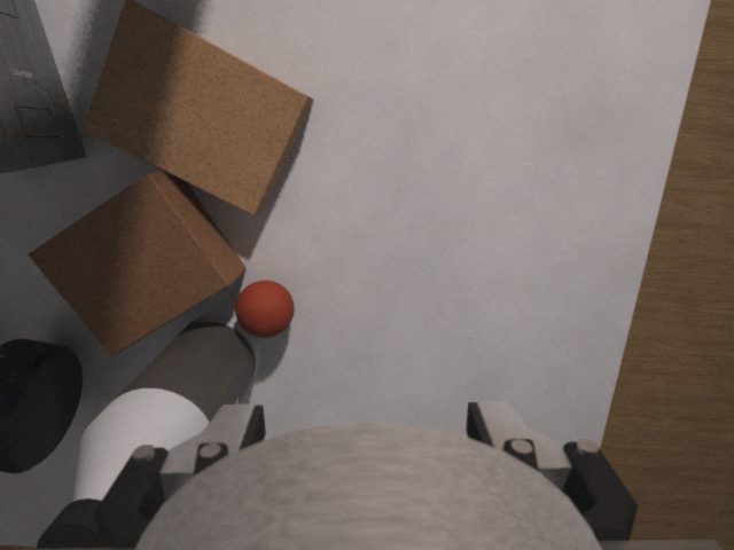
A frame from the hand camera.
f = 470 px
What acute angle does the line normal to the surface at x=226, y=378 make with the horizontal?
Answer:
0 deg
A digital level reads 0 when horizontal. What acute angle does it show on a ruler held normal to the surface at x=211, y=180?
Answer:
90 deg
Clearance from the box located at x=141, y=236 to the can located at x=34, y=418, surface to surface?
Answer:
3.6 cm
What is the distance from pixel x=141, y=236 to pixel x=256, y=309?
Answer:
8.2 cm
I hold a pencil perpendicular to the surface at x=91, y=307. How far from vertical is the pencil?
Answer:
0 deg
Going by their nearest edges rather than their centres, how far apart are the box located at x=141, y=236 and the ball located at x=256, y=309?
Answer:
0.9 cm
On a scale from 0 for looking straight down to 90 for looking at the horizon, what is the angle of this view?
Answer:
16 deg
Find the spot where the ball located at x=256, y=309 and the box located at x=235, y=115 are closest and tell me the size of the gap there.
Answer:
4.5 cm
